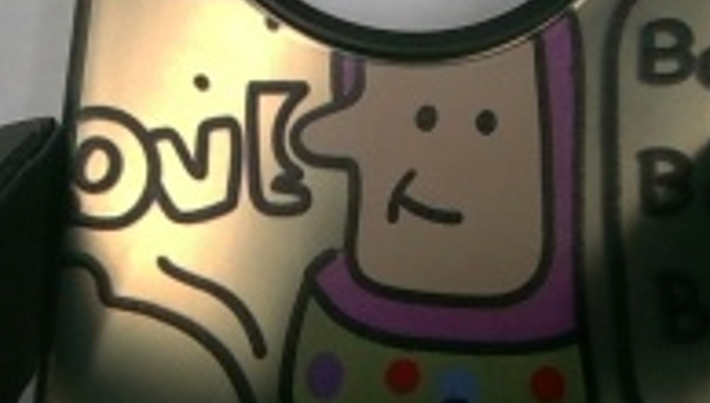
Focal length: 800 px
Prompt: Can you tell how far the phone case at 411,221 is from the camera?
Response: 8.4 centimeters

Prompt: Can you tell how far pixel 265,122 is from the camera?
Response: 8.5 centimeters

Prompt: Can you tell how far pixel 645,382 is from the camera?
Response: 8.4 centimeters

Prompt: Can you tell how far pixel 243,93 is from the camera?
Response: 8.5 centimeters

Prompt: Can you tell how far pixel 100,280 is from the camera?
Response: 8.3 centimeters

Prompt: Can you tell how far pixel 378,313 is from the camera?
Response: 8.4 centimeters

